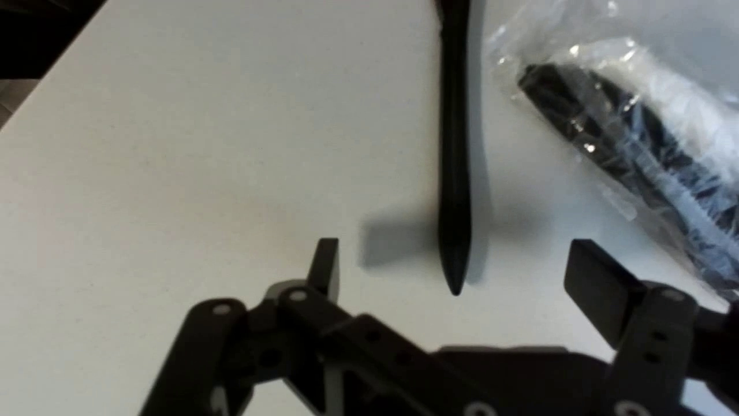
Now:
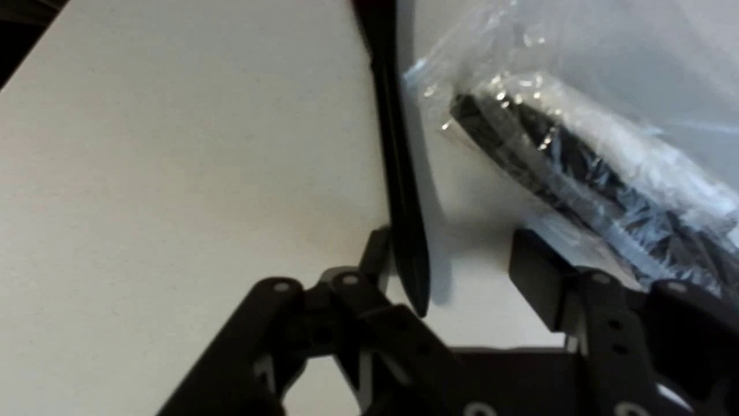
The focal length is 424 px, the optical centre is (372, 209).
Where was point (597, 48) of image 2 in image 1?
[666, 22]
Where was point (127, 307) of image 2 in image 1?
[169, 289]
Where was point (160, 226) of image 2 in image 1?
[210, 202]
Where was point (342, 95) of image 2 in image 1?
[408, 65]
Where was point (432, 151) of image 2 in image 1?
[495, 125]
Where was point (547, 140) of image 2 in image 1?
[627, 107]
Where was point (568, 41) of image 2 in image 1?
[638, 14]
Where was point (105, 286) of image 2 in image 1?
[148, 266]
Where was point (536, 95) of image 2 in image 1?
[614, 65]
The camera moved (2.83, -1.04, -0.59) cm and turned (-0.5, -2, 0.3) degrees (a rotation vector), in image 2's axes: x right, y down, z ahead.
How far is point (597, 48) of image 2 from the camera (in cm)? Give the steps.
Match in image 1: (666, 22)
Lens distortion: small
With the camera's turn undone = (666, 22) rotated by (0.5, 2, -0.3) degrees = (689, 11)
Disparity in x = 689 - 597 = 92 px
Pixels from centre = 689 - 372 = 317 px
Depth = (focal length × move right - pixels from centre × move ahead) / disparity = (424 × 2.83 - 317 × (-0.59)) / 92 = (1199.92 - (-187.03)) / 92 = 1386.95 / 92 = 15.1 cm
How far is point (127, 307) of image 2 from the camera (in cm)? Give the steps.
Match in image 1: (169, 289)
Lens distortion: small
With the camera's turn undone = (169, 289) rotated by (0.5, 2, -0.3) degrees = (188, 285)
Disparity in x = 188 - 127 = 61 px
Pixels from centre = 188 - 372 = -184 px
Depth = (focal length × move right - pixels from centre × move ahead) / disparity = (424 × 2.83 - (-184) × (-0.59)) / 61 = (1199.92 - 108.56) / 61 = 1091.36 / 61 = 17.9 cm
